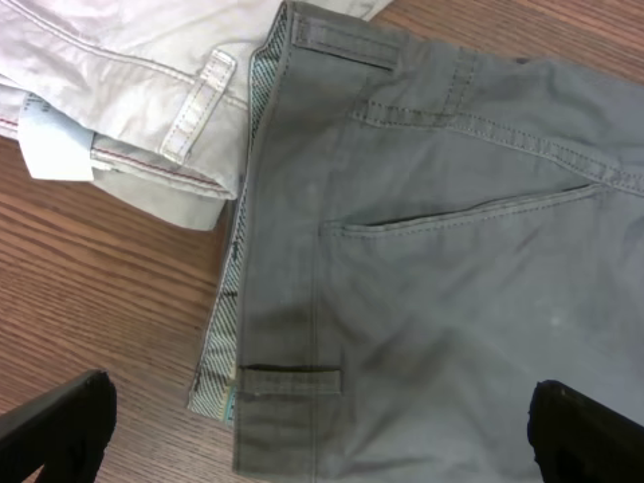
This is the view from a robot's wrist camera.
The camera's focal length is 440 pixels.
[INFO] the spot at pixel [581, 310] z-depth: 247 millimeters
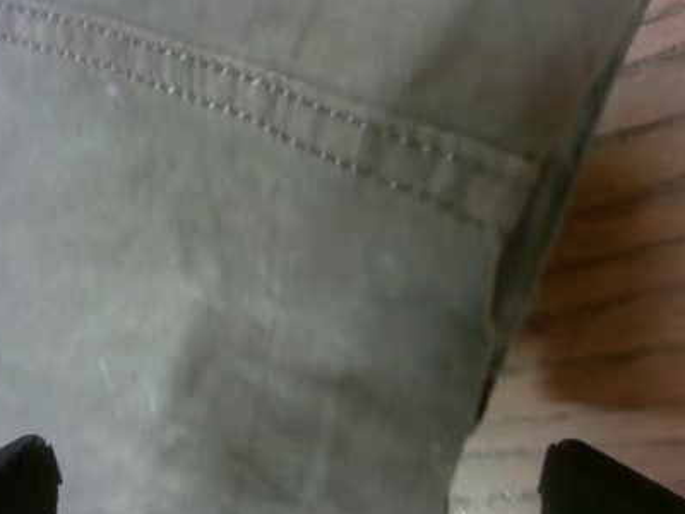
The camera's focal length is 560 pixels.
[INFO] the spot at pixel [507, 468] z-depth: 122 millimeters
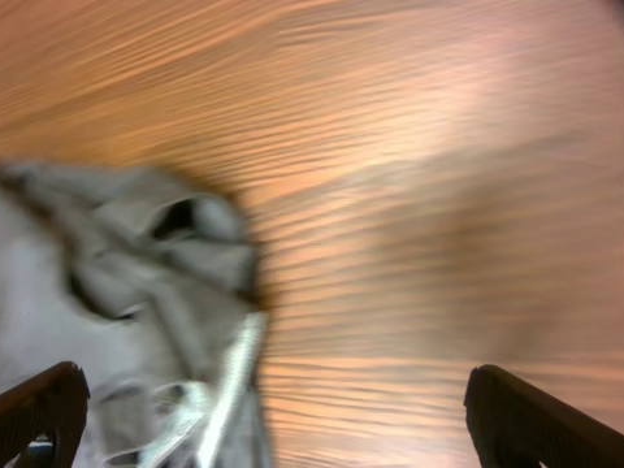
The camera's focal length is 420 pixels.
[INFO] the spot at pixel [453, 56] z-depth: 236 millimeters
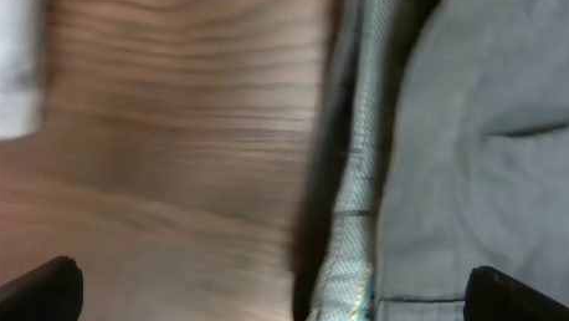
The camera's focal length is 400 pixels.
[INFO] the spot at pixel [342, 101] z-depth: 210 millimeters
